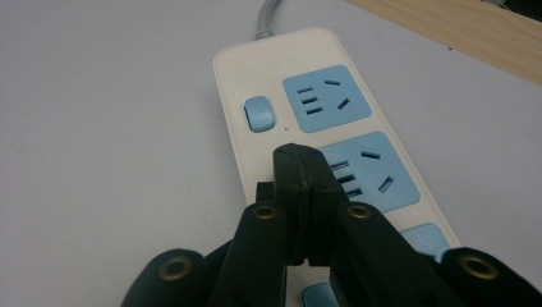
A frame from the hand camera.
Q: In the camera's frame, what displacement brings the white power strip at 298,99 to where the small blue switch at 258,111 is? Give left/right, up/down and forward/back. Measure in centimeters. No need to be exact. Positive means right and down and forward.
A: -2, 1, 0
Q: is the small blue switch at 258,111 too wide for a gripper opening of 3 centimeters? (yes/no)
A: No
